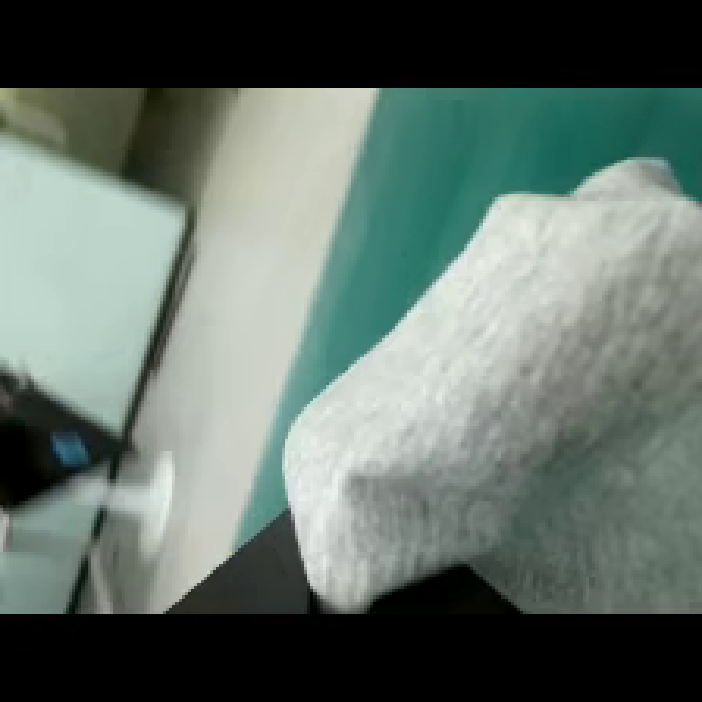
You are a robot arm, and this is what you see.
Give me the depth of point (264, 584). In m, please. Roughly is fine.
Roughly 0.14 m.
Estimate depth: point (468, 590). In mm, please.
Close to 135 mm.
